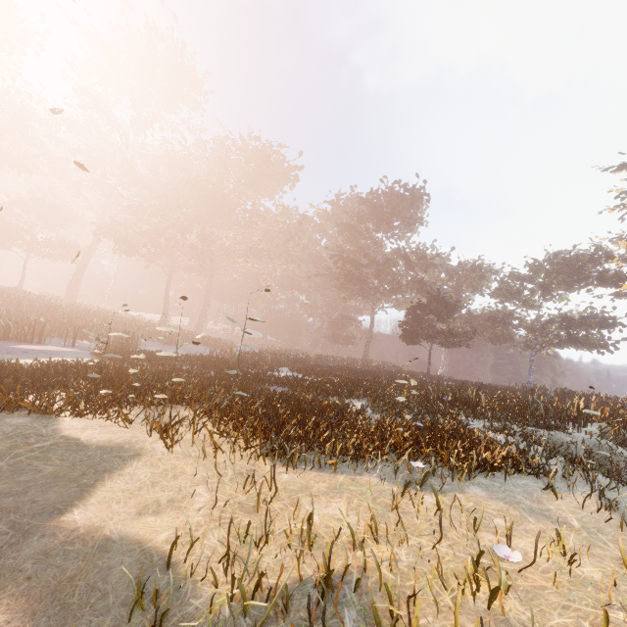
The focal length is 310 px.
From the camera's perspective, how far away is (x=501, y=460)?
5.45m

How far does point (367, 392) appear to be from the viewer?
12.9 metres

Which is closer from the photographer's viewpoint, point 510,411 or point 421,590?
point 421,590

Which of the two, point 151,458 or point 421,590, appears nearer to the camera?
point 421,590

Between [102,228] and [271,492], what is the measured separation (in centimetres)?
4713

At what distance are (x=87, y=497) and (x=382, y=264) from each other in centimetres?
4073

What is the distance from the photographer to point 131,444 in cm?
476

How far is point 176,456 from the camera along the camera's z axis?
4602mm

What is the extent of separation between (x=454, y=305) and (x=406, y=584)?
30.1 m

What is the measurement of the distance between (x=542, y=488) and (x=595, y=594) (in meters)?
2.46

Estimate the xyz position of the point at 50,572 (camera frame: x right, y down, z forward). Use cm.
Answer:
(-214, 211, 255)

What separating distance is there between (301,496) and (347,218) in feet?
226

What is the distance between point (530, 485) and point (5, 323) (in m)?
23.2

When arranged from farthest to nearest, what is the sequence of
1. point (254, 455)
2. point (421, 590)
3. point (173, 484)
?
point (254, 455), point (173, 484), point (421, 590)

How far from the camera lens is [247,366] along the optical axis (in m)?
17.4

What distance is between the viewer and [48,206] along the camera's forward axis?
127 ft

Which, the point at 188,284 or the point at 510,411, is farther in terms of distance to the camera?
the point at 188,284

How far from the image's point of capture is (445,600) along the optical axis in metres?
2.55

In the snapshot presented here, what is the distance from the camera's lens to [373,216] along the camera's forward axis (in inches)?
1711

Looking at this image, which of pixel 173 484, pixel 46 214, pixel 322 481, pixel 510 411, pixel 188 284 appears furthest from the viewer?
pixel 188 284

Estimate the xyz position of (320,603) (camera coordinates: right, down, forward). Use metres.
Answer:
(0.06, 2.30, 2.48)

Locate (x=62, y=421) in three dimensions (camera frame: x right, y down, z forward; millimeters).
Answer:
(-4130, 1779, 5152)

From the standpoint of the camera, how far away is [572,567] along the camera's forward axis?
305 centimetres
